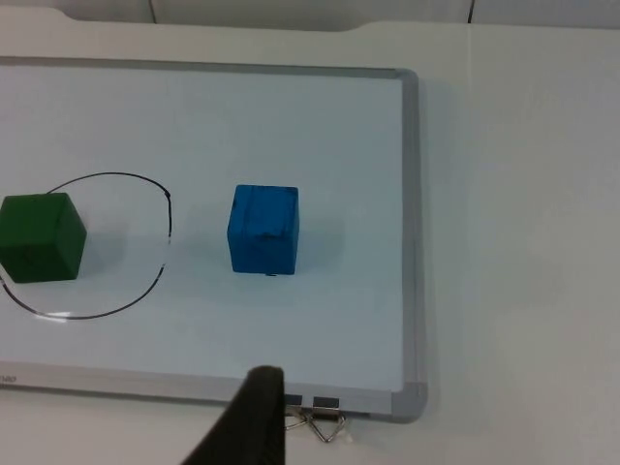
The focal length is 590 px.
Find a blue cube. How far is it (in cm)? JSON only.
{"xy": [263, 225], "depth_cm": 42.7}
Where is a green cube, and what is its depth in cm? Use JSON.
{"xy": [42, 227], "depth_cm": 43.5}
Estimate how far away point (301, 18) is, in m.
0.728
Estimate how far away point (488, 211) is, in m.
0.502
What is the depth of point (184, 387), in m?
0.404
